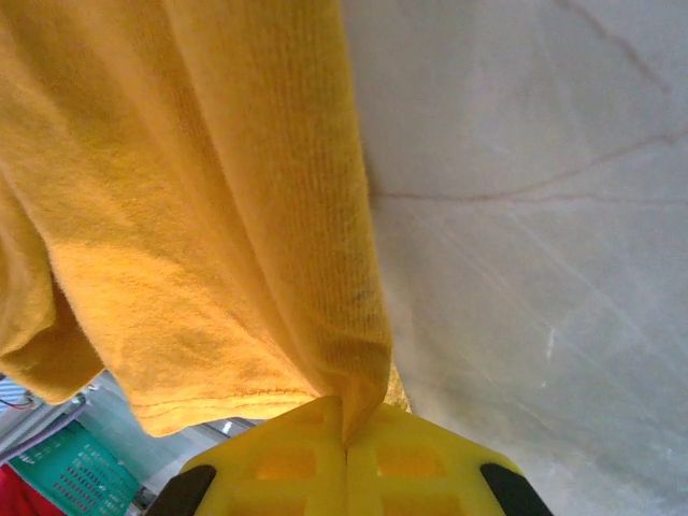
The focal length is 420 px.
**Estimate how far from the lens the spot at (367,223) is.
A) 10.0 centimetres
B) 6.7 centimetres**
B) 6.7 centimetres

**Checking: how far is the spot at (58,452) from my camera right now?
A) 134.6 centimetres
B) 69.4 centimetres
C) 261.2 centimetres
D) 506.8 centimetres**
B) 69.4 centimetres

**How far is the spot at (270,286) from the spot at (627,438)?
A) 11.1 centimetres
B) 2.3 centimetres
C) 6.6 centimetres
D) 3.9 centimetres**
C) 6.6 centimetres

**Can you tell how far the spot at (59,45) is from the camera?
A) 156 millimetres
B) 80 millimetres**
B) 80 millimetres

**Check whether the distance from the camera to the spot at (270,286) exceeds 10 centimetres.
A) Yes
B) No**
B) No

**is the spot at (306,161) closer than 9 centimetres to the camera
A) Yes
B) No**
A) Yes

